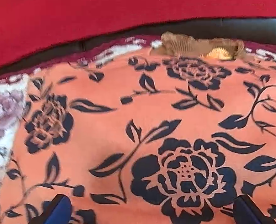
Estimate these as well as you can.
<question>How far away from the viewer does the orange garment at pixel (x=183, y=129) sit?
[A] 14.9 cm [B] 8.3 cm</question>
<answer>A</answer>
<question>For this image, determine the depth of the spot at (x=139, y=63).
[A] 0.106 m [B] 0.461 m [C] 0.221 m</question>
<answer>C</answer>
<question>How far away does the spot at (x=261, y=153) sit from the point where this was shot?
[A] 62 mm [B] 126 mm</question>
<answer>B</answer>
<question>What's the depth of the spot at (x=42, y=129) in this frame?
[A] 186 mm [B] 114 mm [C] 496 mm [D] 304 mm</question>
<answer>A</answer>
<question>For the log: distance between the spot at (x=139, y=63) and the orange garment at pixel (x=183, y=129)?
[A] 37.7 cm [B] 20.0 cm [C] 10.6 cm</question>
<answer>C</answer>
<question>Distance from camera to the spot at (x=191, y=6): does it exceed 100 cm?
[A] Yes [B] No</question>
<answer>B</answer>
